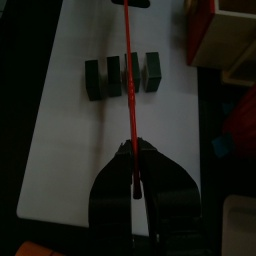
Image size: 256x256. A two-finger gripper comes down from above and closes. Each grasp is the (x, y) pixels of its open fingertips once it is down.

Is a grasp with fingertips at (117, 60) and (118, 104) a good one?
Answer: Yes

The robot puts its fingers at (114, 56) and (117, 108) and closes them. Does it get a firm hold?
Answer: Yes

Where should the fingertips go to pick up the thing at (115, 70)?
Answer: [[104, 77], [124, 77]]

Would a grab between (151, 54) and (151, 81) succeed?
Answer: No

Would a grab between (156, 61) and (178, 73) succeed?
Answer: No

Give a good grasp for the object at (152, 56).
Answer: [[140, 62], [162, 73]]

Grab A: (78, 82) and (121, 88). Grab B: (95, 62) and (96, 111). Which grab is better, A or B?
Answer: B

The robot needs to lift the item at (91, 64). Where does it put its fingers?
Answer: [[85, 115], [97, 58]]

